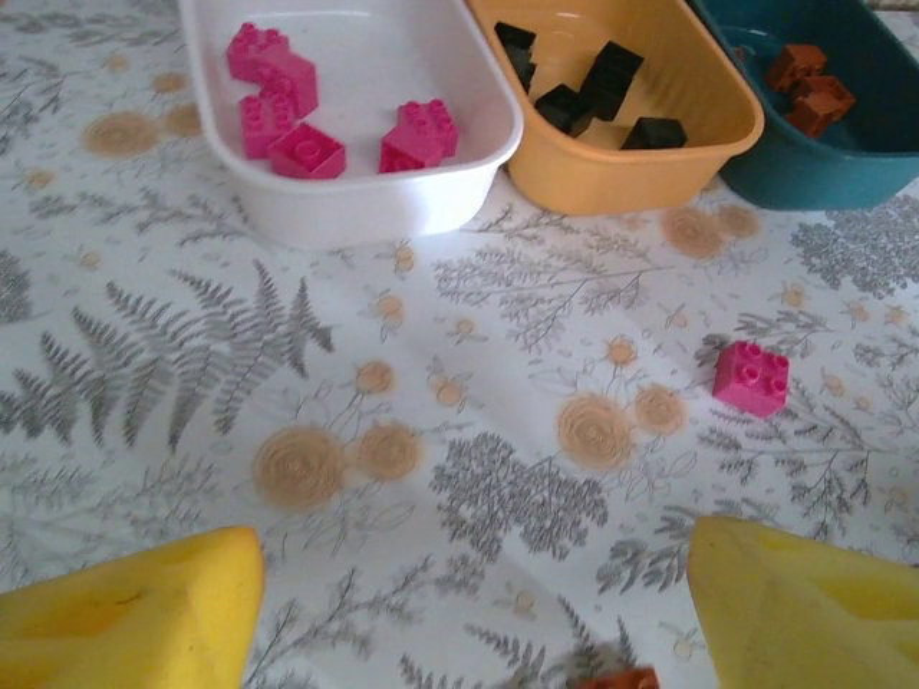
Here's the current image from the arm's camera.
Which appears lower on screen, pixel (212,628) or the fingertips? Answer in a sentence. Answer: Pixel (212,628) is lower in the 2D image.
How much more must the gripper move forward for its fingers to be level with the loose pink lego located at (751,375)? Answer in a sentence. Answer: The loose pink lego located at (751,375) lies ahead of the gripper tips, along the gripper axis, by 19.4 centimeters.
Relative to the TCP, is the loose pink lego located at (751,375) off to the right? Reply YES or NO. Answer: YES
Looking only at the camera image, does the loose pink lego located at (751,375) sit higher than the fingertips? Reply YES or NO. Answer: YES.
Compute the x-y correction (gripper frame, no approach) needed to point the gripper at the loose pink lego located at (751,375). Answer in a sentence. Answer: The in-plane displacement from the gripper axis to the loose pink lego located at (751,375) amounts to 15.2 centimeters right and 7.3 centimeters down.
